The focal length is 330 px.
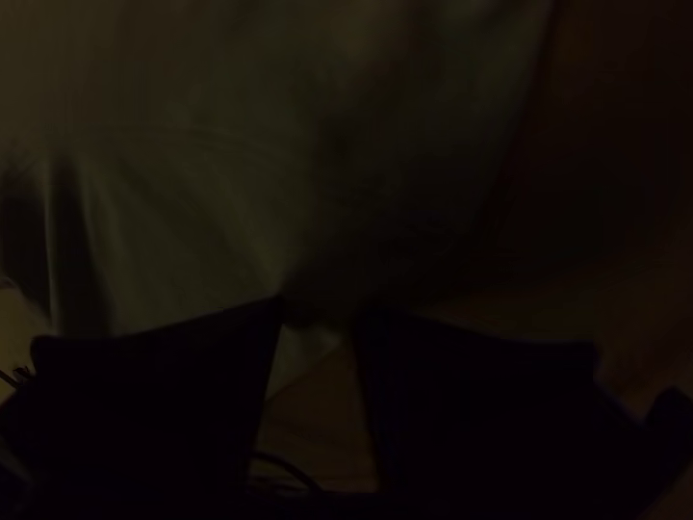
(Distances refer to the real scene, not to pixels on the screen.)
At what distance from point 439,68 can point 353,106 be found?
26 mm

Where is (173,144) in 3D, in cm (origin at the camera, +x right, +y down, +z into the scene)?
(-5.3, -3.4, 8.7)

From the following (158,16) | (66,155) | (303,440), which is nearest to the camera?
(158,16)

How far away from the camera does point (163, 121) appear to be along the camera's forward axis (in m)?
0.083

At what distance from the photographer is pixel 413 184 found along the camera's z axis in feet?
0.306

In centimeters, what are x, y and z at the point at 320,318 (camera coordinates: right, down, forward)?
(-0.8, 1.9, 10.9)

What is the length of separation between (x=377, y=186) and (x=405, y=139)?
16 millimetres

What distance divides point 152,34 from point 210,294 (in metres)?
0.091

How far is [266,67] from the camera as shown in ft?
0.252

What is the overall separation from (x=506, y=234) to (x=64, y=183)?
16.5cm

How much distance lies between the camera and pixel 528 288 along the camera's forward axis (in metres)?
0.114

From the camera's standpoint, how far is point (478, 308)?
0.387ft

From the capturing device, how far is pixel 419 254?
0.345 feet

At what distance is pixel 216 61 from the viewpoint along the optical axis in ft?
0.245

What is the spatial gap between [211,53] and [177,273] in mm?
76

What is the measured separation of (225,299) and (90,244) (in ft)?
0.205

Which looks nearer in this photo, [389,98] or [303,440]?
[389,98]

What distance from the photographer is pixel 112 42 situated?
0.221 feet

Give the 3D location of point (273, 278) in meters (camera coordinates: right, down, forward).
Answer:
(-0.023, 0.006, 0.105)

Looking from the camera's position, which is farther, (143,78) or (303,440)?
(303,440)

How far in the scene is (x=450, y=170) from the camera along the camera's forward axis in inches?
3.59

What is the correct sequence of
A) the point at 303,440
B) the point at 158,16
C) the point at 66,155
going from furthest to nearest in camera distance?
1. the point at 303,440
2. the point at 66,155
3. the point at 158,16

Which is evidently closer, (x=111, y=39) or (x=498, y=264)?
(x=111, y=39)
